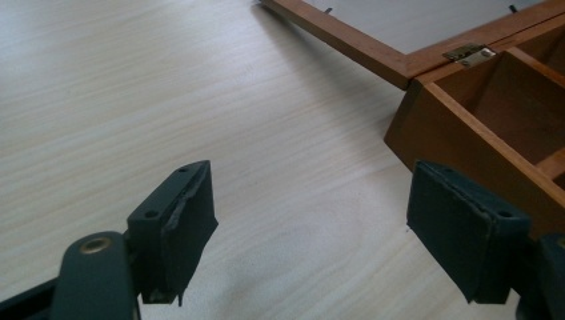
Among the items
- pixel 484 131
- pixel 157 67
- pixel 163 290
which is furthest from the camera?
pixel 157 67

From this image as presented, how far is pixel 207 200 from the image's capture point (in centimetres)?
9.2

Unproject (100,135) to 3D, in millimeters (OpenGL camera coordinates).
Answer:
(-117, 16, -185)

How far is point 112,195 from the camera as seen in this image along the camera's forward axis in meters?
0.162

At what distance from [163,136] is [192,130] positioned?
0.019 meters

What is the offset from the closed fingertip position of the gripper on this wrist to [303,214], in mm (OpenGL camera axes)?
(2, -22, -45)

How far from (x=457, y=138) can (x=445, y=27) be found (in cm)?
19.0

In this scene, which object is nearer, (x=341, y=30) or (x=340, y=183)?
(x=340, y=183)

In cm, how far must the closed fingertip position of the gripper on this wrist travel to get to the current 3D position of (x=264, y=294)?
6.3

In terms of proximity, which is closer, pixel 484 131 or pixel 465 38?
pixel 484 131

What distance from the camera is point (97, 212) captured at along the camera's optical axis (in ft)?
0.512

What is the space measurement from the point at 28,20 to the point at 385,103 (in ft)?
1.018

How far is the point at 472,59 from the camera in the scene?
15.3 cm

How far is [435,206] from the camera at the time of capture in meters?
0.086

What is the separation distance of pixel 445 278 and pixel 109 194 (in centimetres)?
18.3

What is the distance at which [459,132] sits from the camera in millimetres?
126

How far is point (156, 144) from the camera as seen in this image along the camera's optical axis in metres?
0.182

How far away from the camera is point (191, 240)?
0.258ft

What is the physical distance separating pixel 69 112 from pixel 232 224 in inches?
5.55

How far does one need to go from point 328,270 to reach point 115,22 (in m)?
0.270

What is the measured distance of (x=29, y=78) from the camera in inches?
8.36

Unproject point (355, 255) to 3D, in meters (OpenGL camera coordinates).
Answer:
(0.037, -0.048, -0.146)

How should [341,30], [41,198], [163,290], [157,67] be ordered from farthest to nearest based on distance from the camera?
[157,67]
[341,30]
[41,198]
[163,290]

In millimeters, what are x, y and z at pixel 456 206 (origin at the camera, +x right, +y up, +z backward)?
(46, -12, -76)

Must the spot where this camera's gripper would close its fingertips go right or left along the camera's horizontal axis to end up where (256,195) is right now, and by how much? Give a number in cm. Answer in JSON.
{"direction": "left", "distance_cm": 2.4}

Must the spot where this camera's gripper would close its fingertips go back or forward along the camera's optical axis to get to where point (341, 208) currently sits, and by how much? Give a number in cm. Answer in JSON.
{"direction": "forward", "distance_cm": 4.7}

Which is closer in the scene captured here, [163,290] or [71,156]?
[163,290]
